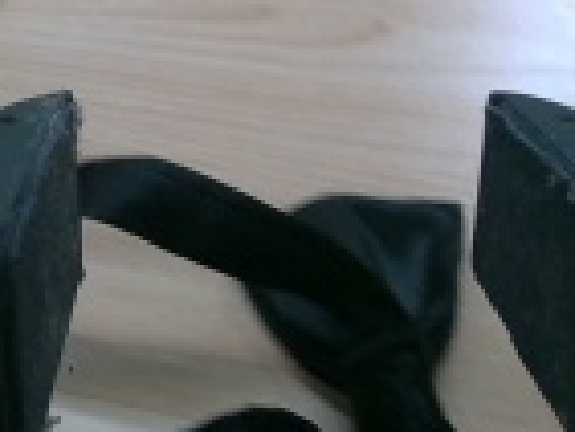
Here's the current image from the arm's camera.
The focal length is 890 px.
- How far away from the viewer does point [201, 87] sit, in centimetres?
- 22.7 cm
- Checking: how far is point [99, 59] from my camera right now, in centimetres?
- 23.4 cm
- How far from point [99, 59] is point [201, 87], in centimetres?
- 3.1 cm
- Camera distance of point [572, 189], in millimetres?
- 87 mm
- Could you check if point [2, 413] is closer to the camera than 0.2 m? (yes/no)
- yes
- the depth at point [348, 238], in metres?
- 0.176 m
